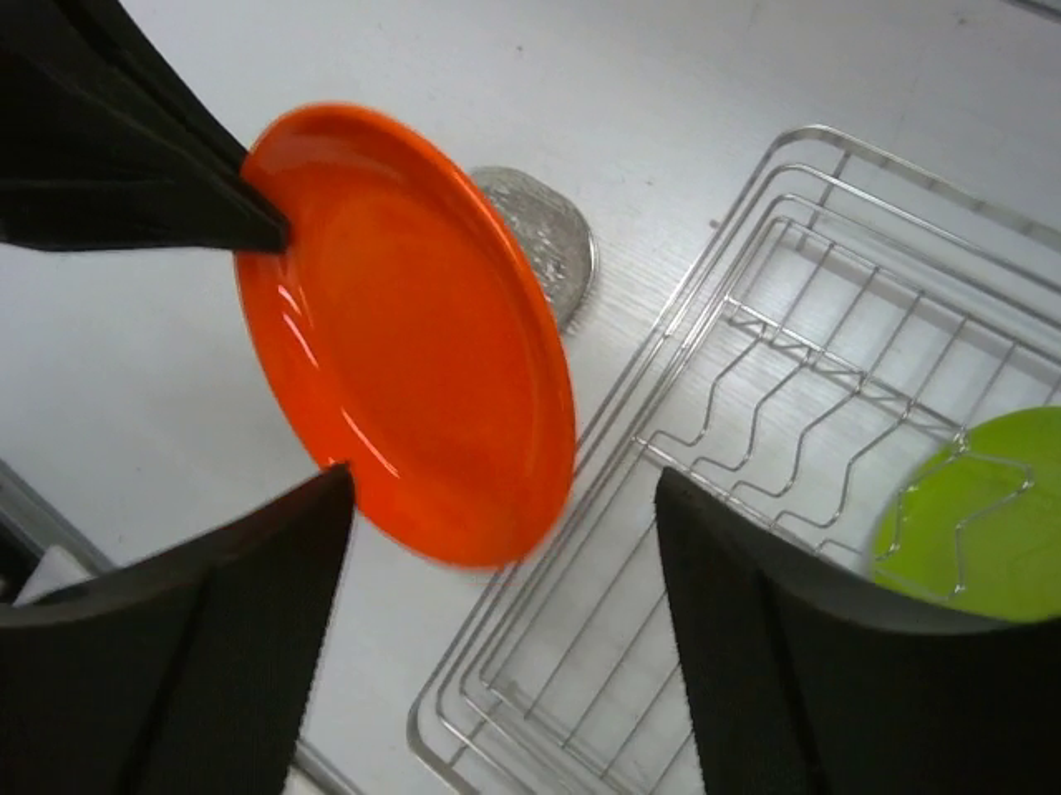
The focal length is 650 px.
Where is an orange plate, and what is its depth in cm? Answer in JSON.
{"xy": [406, 338], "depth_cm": 20.8}
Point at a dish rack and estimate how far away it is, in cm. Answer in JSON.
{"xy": [867, 307], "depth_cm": 41.9}
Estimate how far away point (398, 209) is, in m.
0.190
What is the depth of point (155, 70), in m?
0.184
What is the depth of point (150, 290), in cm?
56.2
